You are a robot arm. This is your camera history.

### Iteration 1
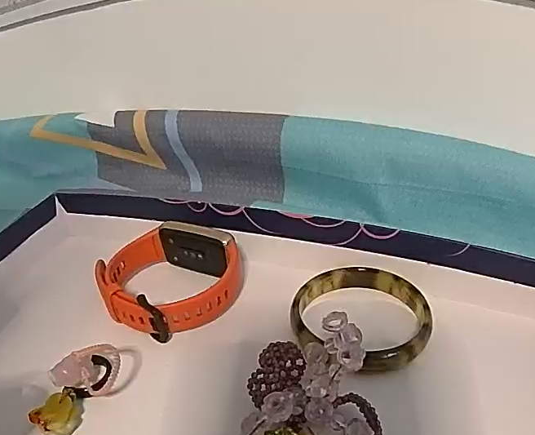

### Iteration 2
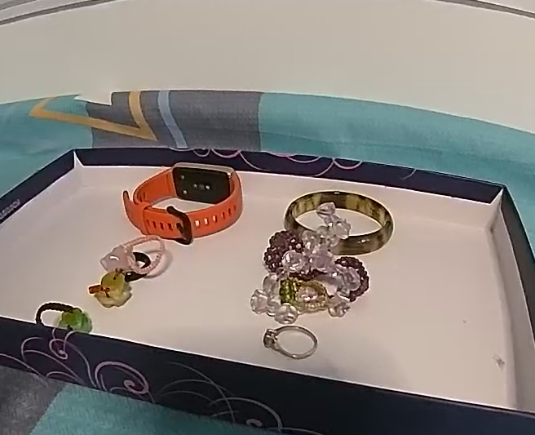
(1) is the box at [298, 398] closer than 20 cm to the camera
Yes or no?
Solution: Yes
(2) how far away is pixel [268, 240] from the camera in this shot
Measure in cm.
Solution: Approximately 25.9 cm
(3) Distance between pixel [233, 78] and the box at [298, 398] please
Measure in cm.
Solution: Approximately 32.6 cm
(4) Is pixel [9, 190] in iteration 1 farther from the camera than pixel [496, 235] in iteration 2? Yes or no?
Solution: Yes
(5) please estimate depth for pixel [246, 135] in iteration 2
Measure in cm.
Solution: Approximately 41.7 cm
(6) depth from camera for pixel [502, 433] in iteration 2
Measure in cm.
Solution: Approximately 13.6 cm
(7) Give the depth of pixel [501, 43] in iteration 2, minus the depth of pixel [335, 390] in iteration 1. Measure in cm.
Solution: 17.3 cm
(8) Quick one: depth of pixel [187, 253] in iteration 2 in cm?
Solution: Approximately 27.0 cm
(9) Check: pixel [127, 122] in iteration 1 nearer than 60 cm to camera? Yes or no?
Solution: Yes
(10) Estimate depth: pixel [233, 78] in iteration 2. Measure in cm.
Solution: Approximately 42.3 cm
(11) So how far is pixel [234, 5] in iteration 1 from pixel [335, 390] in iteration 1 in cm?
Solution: Approximately 26.1 cm
